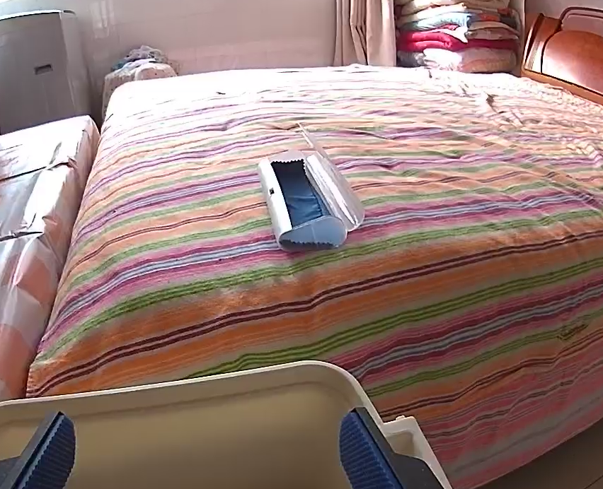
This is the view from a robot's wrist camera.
Can you tell how much farther the camera is from the spot at (354, 107) than from the spot at (394, 404)? In m, please. -> 0.485m.
Which is the more faraway one, the cream plastic bin at (161, 389) or the spot at (254, 355)? -> The spot at (254, 355).
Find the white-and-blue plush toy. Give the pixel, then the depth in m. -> I don't see the white-and-blue plush toy anywhere in the frame.
Estimate how far from the lens the spot at (211, 346) is. In m, please. -> 0.270m.
